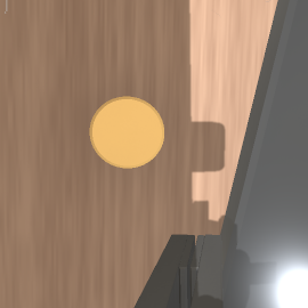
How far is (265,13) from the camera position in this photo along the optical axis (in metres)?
0.208

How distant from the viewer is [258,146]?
195mm

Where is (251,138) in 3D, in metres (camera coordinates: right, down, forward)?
(0.054, -0.009, 0.201)

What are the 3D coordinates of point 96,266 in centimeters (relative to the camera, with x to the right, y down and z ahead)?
(-3.1, 6.3, 22.2)

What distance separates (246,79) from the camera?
0.212 m

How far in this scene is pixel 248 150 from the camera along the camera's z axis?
0.203 m

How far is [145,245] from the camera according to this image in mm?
221

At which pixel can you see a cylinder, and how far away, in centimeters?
(126, 132), 18.7 centimeters

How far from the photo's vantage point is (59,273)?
222 millimetres

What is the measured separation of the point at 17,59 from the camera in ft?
0.683

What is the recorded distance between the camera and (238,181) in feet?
0.681

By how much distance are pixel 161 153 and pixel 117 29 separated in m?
0.071
